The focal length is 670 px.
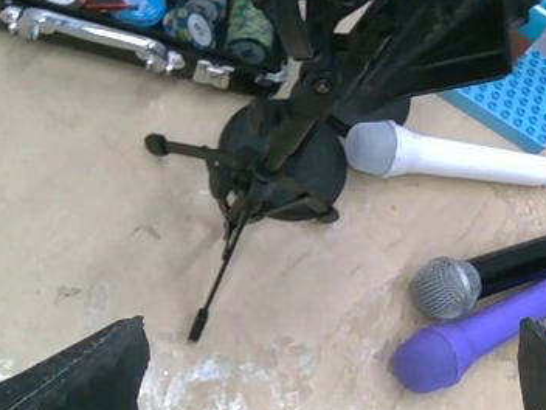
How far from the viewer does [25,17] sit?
492 mm

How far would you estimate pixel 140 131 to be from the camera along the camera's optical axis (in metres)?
0.539

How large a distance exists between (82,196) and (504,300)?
1.128 feet

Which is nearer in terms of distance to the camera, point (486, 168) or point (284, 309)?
point (284, 309)

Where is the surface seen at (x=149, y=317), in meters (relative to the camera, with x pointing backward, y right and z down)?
(-0.474, -0.083, 0.078)

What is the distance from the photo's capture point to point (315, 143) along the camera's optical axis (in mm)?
562

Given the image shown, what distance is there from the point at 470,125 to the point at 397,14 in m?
0.381

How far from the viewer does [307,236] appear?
1.780 feet

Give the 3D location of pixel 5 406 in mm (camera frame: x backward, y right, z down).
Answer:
(-98, -37, 28)

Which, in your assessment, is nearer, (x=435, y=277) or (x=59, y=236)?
(x=59, y=236)

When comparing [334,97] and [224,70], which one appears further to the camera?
[224,70]

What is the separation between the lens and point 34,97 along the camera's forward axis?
524mm

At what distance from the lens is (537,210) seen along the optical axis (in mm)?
638

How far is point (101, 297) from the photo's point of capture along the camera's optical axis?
1.547ft

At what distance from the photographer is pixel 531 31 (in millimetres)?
649

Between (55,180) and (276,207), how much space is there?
0.160 metres

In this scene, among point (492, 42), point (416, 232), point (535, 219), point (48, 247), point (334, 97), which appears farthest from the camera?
point (535, 219)

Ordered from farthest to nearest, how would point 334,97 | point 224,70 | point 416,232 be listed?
point 416,232 → point 224,70 → point 334,97

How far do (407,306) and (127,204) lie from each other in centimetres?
23.4

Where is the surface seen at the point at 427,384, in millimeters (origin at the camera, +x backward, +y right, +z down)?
(-483, 115, 134)

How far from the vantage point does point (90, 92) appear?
54.0 centimetres

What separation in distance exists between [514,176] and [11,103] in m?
0.434

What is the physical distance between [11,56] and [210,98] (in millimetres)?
150
